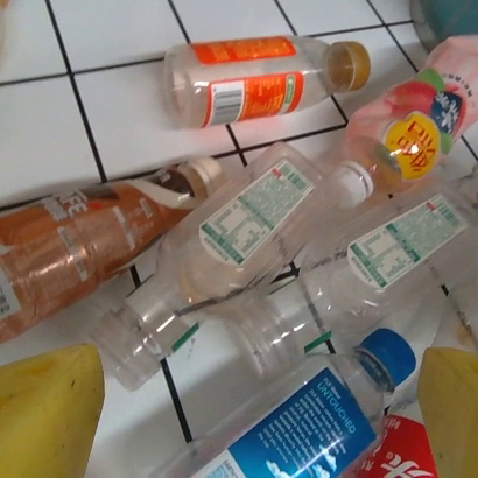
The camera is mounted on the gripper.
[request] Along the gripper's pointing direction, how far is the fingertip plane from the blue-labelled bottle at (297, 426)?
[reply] Approx. 7.6 cm.
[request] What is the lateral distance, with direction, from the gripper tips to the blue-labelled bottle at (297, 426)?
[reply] 1.8 cm to the right, more or less.
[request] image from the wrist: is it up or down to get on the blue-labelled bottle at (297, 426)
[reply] The gripper should go down.
